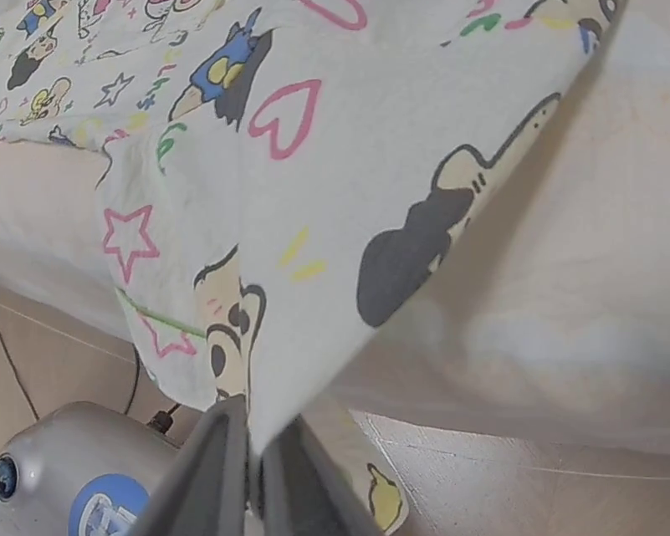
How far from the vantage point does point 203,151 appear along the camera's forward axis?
13.1cm

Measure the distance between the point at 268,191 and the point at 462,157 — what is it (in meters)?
0.04

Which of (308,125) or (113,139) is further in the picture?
(113,139)

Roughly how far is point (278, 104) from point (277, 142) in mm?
11

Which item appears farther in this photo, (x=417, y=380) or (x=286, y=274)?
(x=417, y=380)

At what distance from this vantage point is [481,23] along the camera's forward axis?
9.4 centimetres

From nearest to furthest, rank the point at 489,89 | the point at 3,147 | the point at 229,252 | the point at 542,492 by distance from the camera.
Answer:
the point at 489,89 < the point at 229,252 < the point at 3,147 < the point at 542,492

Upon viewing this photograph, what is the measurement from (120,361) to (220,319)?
711 mm

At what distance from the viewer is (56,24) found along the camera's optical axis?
0.25 metres

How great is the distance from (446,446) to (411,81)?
0.48 m

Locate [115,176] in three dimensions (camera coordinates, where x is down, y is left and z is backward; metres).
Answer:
(-0.032, 0.079, -0.141)

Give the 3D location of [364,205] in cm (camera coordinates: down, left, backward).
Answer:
(-1.2, -0.6, -8.7)

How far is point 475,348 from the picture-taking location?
108 mm

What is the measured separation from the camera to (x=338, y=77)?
0.10 m

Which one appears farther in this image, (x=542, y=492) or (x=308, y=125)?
(x=542, y=492)

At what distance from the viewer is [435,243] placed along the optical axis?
83mm

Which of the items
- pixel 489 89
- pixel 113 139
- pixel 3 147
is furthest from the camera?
pixel 3 147

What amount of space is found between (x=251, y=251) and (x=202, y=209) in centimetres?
3.9

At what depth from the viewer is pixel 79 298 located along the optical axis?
237 mm

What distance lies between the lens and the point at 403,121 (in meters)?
0.09

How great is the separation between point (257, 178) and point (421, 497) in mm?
482

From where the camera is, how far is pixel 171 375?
14.4cm

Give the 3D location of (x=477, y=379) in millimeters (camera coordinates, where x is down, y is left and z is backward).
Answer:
(29, -36, -112)
